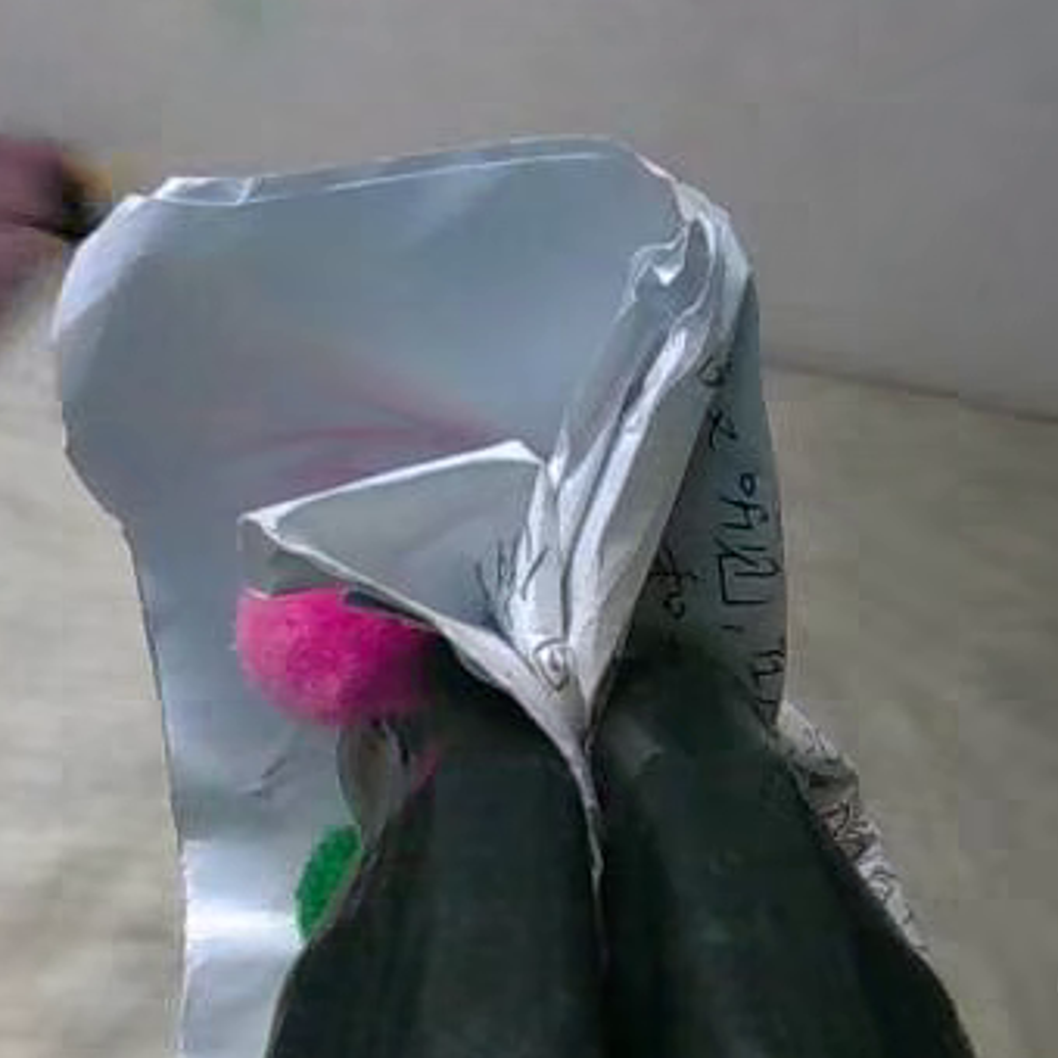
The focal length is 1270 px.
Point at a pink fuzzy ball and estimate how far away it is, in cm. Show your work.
Location: (331, 664)
Endpoints: (334, 589), (334, 723)
Size in the image = 723 - 589 = 134 px
Real size: about 1.1 cm
Distance = focal length * real size / size in the image = 1270 * 1.1 / 134 = 10.4 cm
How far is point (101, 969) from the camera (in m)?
0.577
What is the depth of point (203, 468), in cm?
10.9
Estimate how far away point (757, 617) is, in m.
0.102
